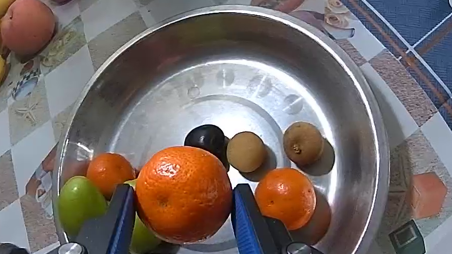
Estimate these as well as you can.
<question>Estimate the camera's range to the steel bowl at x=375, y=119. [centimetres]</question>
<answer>Around 15.0 centimetres</answer>
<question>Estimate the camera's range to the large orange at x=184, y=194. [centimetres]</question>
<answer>Around 10.8 centimetres</answer>
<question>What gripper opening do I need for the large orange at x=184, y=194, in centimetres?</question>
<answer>Around 3.7 centimetres</answer>
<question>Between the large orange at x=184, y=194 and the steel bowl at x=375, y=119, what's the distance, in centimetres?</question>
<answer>Around 11.9 centimetres</answer>
